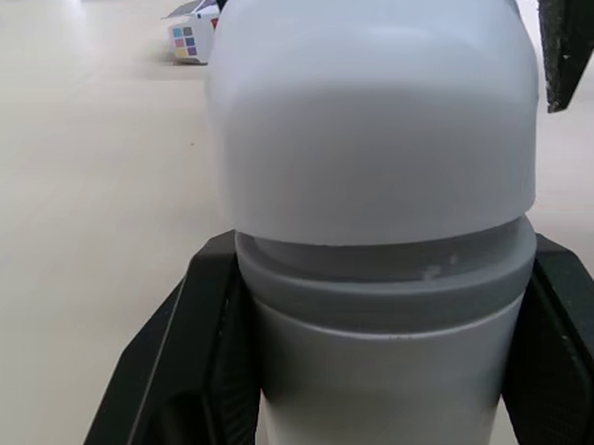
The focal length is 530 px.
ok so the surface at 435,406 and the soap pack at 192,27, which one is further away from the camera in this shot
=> The soap pack at 192,27 is the farther one.
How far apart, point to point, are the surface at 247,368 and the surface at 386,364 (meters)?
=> That's roughly 0.02 m.
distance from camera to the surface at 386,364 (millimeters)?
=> Roughly 65 mm.
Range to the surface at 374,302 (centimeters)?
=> That's 6 cm.
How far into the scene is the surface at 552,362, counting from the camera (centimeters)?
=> Maybe 6 cm.
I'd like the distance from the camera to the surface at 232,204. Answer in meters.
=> It's about 0.07 m away.
